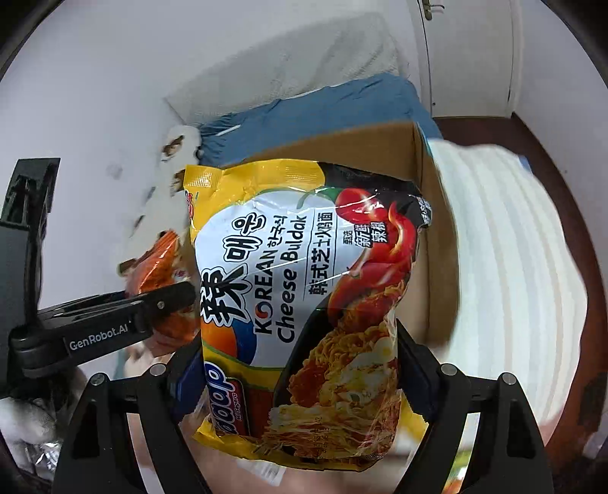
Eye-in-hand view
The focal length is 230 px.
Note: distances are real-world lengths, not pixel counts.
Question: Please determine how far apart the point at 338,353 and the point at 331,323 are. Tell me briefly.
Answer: 0.012 m

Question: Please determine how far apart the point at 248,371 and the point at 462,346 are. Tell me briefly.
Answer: 0.260 m

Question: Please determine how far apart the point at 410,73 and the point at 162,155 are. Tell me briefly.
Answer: 1.567 m

